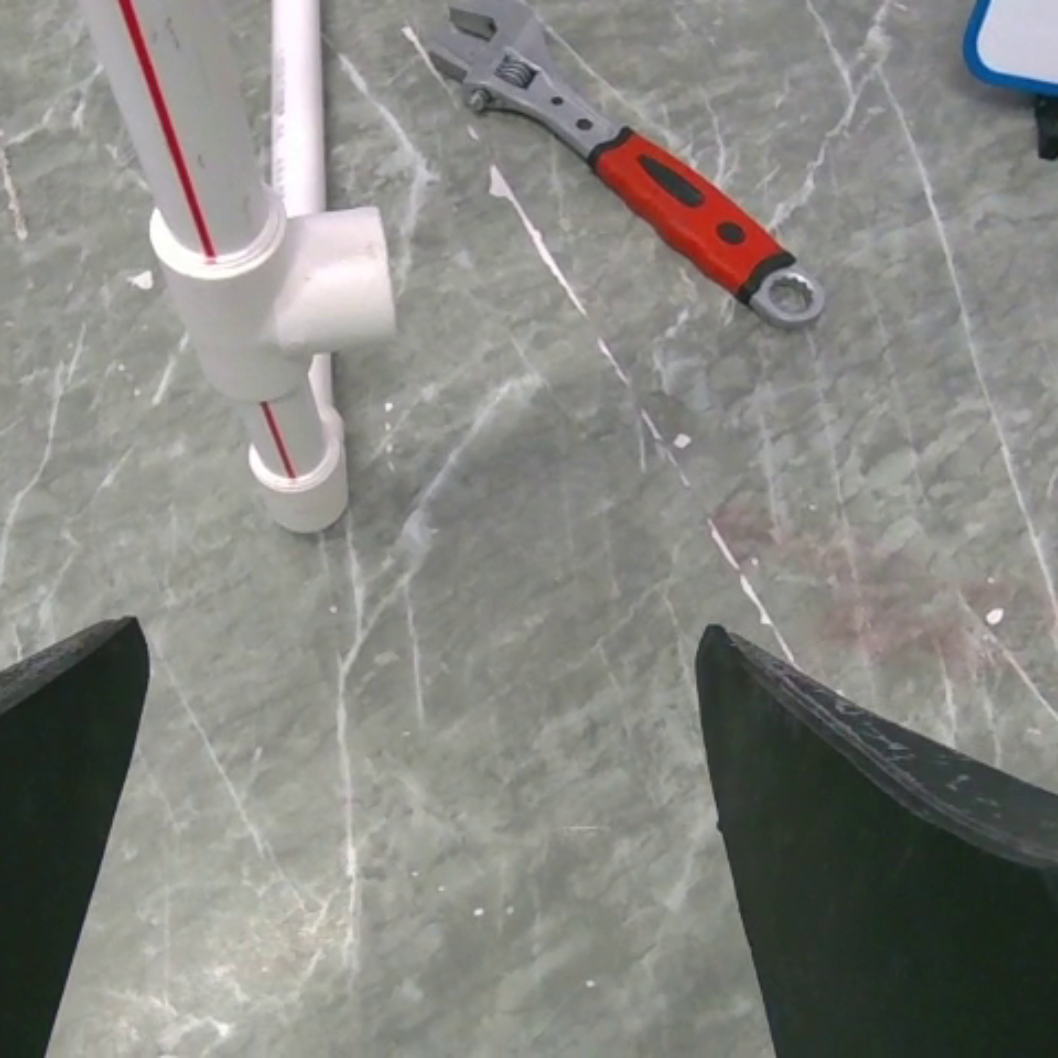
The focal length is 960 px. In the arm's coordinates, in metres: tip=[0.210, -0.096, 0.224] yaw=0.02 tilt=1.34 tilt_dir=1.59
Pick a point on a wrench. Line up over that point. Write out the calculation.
Wrench: pixel (486, 49)
Spot straight below the gripper: (436, 847)
Offset right in the picture ≈ 0.017 m
Offset up in the picture ≈ 0.390 m
Picture right, in the arm's axes = (cos(yaw), sin(yaw)) = (cos(0.02), sin(0.02)) = (1.000, 0.020)
Picture up, in the arm's axes = (-sin(yaw), cos(yaw)) = (-0.020, 1.000)
Move = offset right * picture right + offset up * picture up = 0.017 * (1.000, 0.020) + 0.390 * (-0.020, 1.000) = (0.009, 0.390) m
New position = tip + move = (0.210, -0.096) + (0.009, 0.390) = (0.219, 0.294) m
Distance to move = sqrt(0.009^2 + 0.390^2) = 0.390 m
Lined up already (within 0.02 m)? 0.390 >= 0.02, so no
